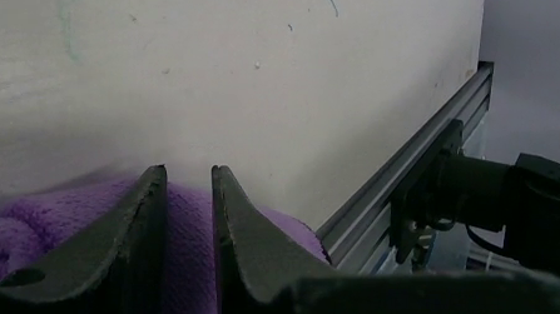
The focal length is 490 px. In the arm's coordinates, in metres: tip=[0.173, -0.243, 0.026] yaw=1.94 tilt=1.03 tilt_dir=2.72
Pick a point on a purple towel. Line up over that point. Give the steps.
Purple towel: pixel (36, 223)
Where the gripper would land: (136, 156)
Gap right in the image: about -0.046 m
Gap up in the image: about -0.002 m
Image right, in the arm's axes = (cos(yaw), sin(yaw)) = (cos(1.94), sin(1.94)) = (-0.361, 0.933)
Image up, in the arm's axes = (-sin(yaw), cos(yaw)) = (-0.933, -0.361)
Move = gap right * image right + gap up * image up = -0.046 * (-0.361, 0.933) + (-0.002) * (-0.933, -0.361) = (0.018, -0.042) m
Goal = tip + move = (0.173, -0.243) + (0.018, -0.042) = (0.191, -0.285) m
Distance to move = sqrt(0.018^2 + (-0.042)^2) = 0.046 m
Lined up to begin with (within 0.02 m)? 0.046 >= 0.02, so no
